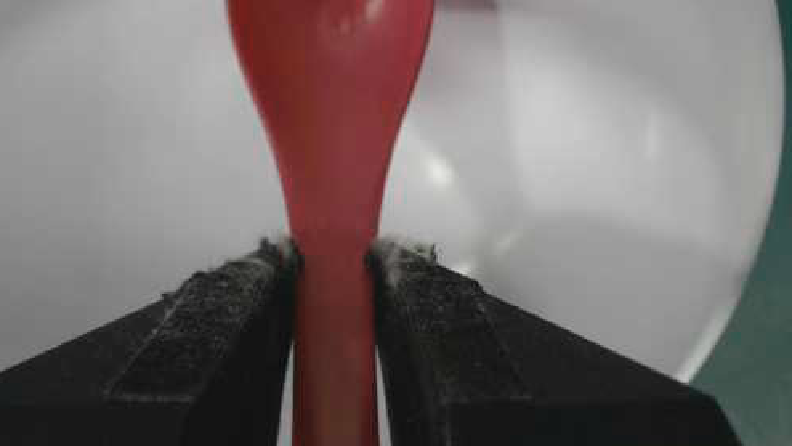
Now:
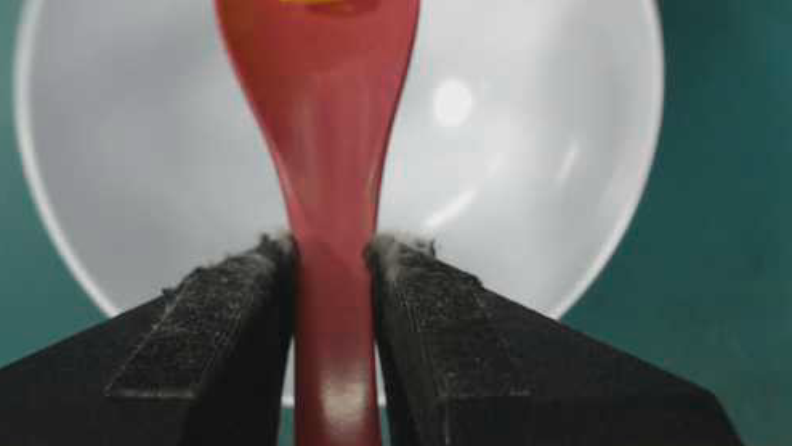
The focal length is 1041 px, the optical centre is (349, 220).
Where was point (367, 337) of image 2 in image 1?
moved
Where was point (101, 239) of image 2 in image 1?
out of view
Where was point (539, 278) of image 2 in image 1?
hidden
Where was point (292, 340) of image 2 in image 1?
on the gripper
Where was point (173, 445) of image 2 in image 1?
on the gripper
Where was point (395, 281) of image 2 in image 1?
on the gripper
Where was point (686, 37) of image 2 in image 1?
out of view
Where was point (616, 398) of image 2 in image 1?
on the gripper
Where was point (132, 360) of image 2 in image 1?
on the gripper
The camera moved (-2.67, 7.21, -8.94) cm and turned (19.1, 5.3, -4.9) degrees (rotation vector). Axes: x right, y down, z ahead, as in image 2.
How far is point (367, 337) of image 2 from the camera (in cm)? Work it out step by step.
Same point in image 1: it moved, so can't triangulate
Estimated depth ≈ 13.9 cm
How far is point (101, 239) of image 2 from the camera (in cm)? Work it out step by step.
Same point in image 1: out of view, so can't triangulate
Estimated depth ≈ 26.6 cm
